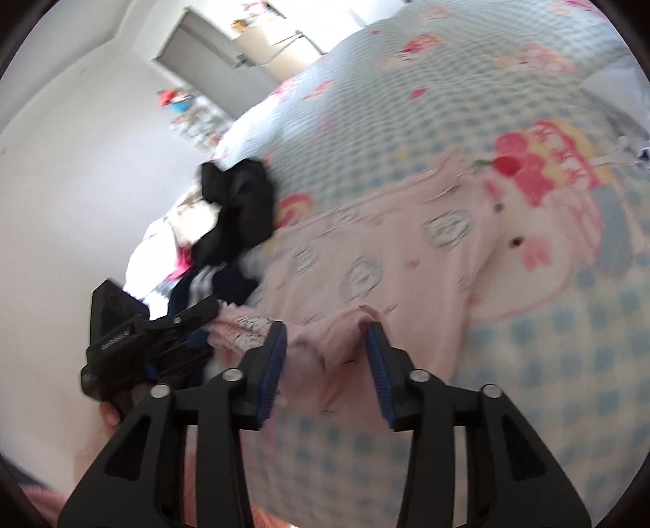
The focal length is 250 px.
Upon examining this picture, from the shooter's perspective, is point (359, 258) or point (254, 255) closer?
point (359, 258)

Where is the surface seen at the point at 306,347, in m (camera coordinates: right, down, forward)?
(-0.009, 0.048, 0.136)

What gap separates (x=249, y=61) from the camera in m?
1.654

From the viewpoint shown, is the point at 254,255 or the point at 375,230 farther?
the point at 254,255

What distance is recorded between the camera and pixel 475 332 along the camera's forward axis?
133 mm

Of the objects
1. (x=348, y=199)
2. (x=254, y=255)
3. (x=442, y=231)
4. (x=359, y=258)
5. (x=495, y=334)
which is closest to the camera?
(x=495, y=334)

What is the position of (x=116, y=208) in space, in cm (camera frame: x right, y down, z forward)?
(-164.6, -44.0, 145.3)

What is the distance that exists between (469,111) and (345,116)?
27.2 cm

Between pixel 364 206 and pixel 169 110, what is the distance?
261.4 centimetres

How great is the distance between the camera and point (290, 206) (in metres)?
0.381

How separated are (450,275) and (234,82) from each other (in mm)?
2902

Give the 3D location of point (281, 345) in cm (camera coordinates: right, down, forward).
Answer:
(-1.9, 3.7, 10.9)

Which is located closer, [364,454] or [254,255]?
[364,454]

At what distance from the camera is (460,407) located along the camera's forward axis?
0.203 feet

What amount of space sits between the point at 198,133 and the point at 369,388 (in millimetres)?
2777

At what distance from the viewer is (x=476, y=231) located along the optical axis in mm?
160

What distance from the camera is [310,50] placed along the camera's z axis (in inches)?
57.48

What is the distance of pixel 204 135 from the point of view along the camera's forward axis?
2168 millimetres

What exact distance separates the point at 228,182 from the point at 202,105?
253.1 cm

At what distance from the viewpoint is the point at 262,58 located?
1.599 metres

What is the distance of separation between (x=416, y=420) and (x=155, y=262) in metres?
0.501

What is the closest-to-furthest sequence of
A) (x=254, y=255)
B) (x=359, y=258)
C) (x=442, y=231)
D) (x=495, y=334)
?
(x=495, y=334) → (x=442, y=231) → (x=359, y=258) → (x=254, y=255)

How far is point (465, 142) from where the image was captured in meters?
0.213
